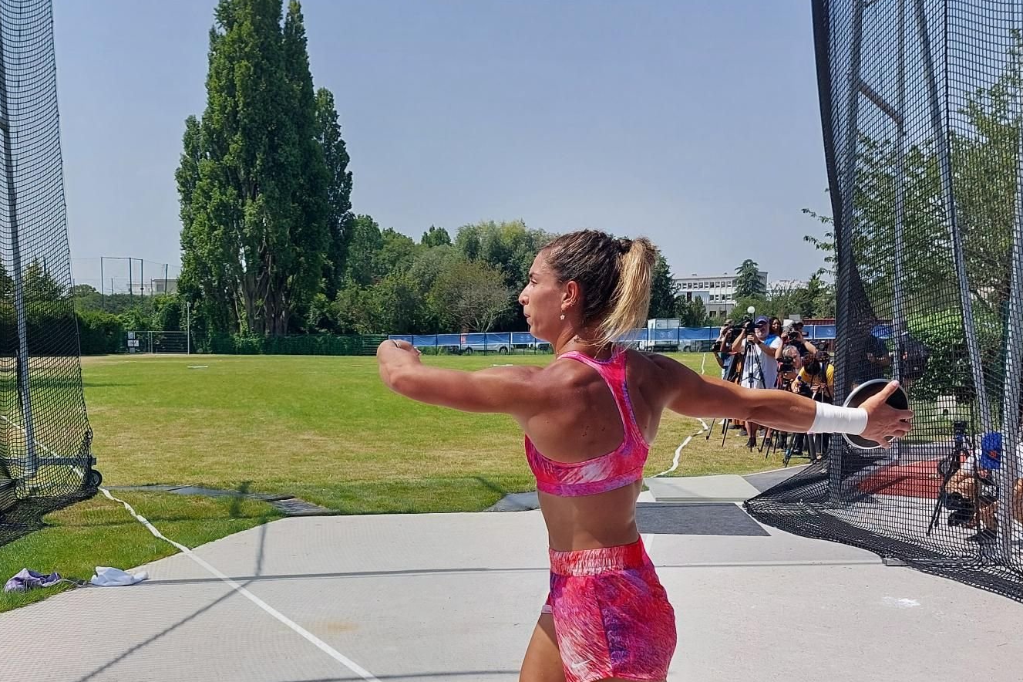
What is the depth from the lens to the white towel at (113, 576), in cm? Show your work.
Edge pixels: (89, 578), (146, 577)
Real size across the view ~ 41.2 cm
Size in pixels = sqrt((146 - 89)**2 + (578 - 577)**2) = 57 px
Focal length ~ 1190 px
Distance = focal length * real size / size in pixels = 1190 * 41.2 / 57 = 860.1 cm
